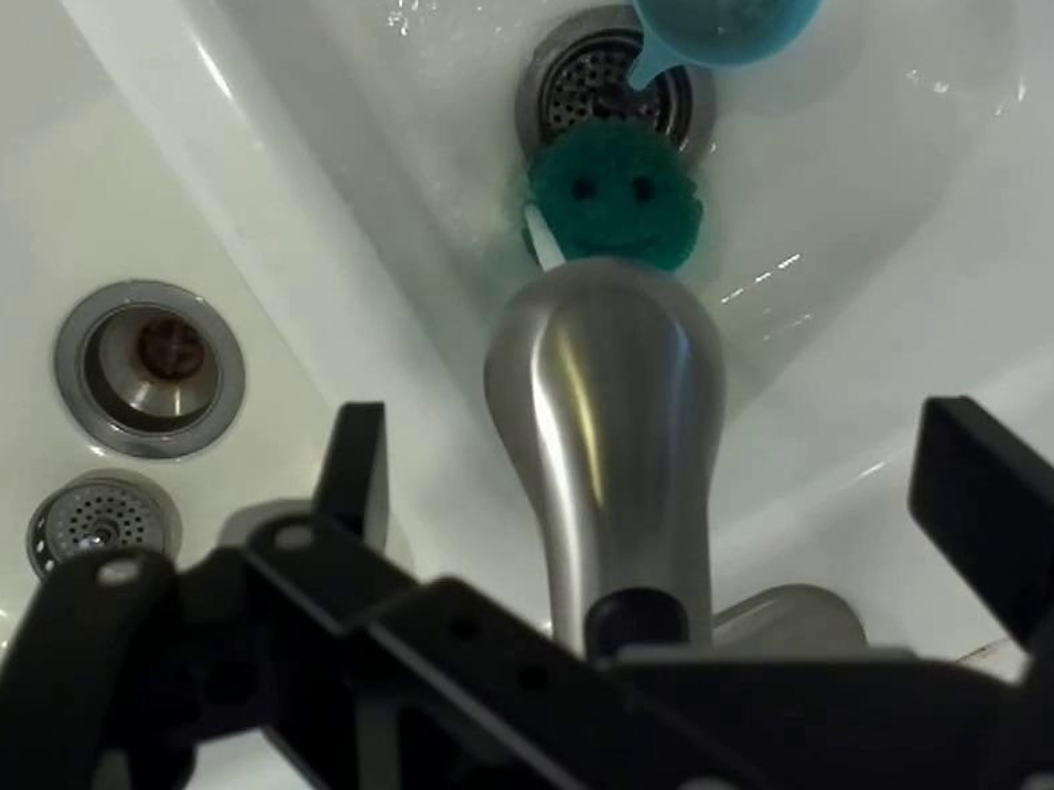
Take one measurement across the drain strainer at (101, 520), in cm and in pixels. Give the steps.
Real span ≈ 8.5 cm
Edges: (27, 532), (173, 509)
Apparent span = √((173 - 27)² + (532 - 509)²) = 148 px
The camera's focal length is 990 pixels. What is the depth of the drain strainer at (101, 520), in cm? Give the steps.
Distance from the camera = focal length · real span / apparent span = 990 · 8.5 / 148 = 56.9 cm
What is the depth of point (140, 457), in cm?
60.9
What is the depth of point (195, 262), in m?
0.58
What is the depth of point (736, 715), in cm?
8.8
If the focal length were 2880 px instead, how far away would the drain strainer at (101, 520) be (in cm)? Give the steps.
Distance from the camera = focal length · real span / apparent span = 2880 · 8.5 / 148 = 165.4 cm
